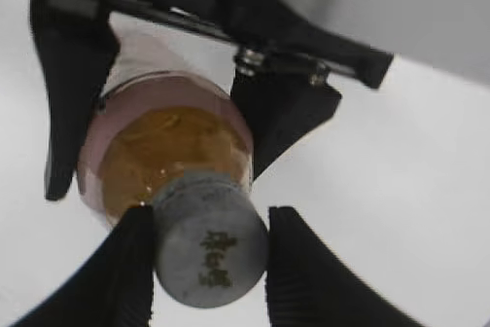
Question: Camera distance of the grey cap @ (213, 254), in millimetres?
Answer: I'd estimate 108mm.

